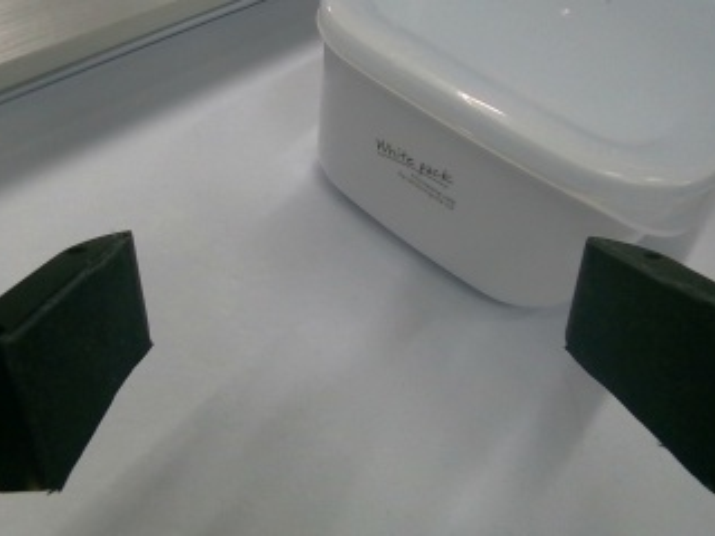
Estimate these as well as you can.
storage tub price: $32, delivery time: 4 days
### What's the distance from my viewpoint to point (338, 177)?
Point (338, 177) sits about 16.9 centimeters away.

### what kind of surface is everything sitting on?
it's a plain, smooth white surface with soft shadows across it.

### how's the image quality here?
a bit soft and grainy, with dim lighting

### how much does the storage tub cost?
the storage tub costs $32.

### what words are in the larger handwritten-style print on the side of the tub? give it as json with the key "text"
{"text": "White pack"}

